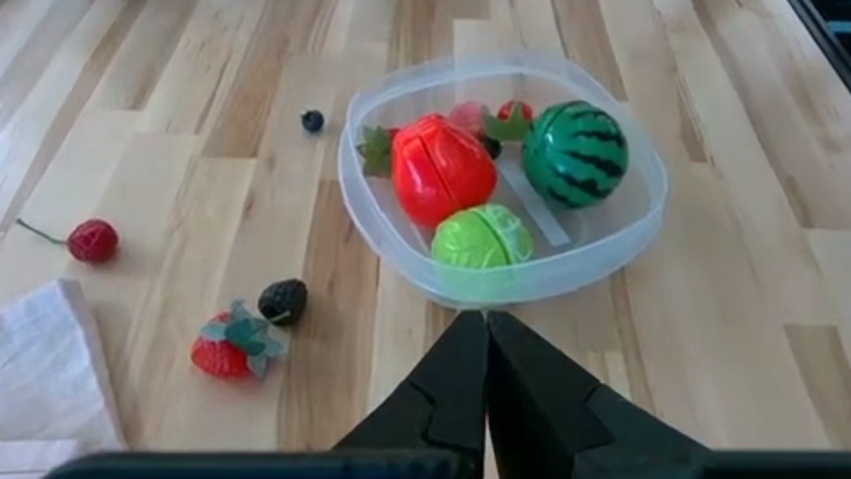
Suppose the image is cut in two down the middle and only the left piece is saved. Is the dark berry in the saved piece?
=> yes
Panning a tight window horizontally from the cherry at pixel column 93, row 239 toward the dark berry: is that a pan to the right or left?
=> right
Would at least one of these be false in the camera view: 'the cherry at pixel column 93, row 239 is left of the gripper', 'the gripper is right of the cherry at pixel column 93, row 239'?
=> no
